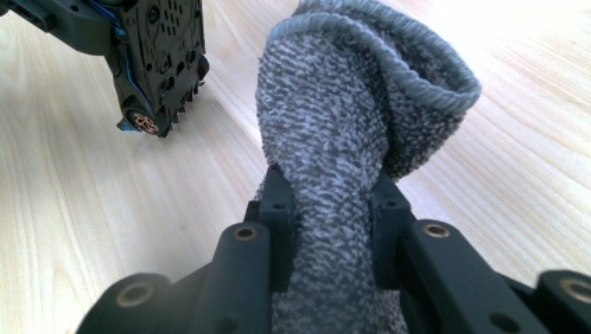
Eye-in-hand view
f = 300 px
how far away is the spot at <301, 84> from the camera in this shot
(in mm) 86 millimetres
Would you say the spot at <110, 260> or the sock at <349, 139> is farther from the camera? the spot at <110, 260>
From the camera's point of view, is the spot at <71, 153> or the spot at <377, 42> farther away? the spot at <71, 153>
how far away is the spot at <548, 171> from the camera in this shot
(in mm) 178 millimetres
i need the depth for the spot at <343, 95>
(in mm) 84 millimetres
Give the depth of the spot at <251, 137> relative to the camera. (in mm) 216 millimetres
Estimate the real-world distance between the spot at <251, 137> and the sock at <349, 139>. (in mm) 142 millimetres
